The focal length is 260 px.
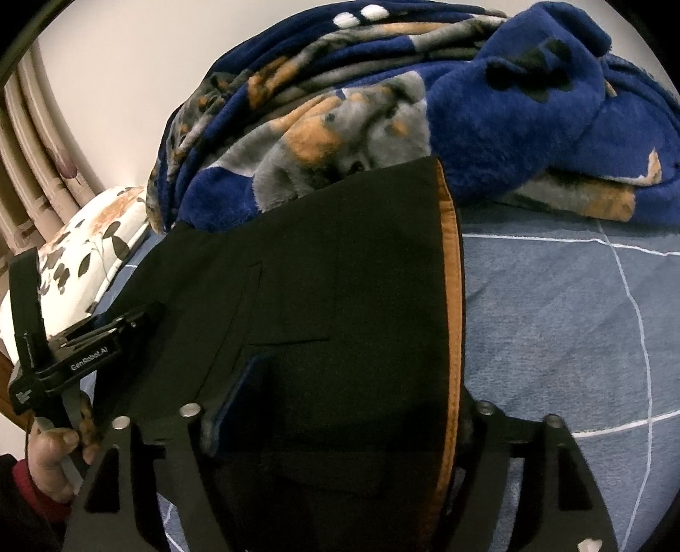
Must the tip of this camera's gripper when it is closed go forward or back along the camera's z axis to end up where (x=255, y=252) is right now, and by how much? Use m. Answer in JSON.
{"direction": "forward", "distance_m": 0.034}

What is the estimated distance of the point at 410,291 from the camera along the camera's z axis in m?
0.094

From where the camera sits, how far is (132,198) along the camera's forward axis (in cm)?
51.2

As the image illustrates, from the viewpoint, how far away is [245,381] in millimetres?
88

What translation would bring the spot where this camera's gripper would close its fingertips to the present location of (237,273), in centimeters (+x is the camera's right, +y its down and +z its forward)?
(-6.7, -4.6, 3.4)

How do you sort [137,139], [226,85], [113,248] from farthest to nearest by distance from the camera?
1. [137,139]
2. [113,248]
3. [226,85]

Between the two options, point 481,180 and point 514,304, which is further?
point 481,180

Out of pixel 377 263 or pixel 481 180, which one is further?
pixel 481 180

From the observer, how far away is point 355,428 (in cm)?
7.5

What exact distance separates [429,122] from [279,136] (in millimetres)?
125

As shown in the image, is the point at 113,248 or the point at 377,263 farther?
the point at 113,248

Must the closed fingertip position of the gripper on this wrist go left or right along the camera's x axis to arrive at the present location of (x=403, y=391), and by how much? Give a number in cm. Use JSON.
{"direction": "right", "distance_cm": 2.0}

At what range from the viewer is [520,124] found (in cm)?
10.7

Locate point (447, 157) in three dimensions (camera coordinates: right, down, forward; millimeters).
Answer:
(73, -86, 147)

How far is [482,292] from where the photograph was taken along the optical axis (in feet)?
0.438

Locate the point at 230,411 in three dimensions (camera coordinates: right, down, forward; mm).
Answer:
(-34, 40, 73)

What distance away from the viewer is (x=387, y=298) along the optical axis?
0.098 m

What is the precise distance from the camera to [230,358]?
128 mm

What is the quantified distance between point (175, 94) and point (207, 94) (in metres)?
0.439

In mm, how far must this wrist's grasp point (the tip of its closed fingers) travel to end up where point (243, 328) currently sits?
54

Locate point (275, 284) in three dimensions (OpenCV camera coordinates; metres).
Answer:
(-0.033, -0.002, 0.136)

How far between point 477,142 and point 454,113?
0.024 meters

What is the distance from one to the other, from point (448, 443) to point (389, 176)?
118 mm

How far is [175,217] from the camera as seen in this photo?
289 millimetres

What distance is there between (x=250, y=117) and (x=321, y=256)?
181mm

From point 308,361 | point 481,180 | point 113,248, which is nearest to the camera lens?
point 308,361

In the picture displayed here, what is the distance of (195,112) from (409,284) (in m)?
0.271
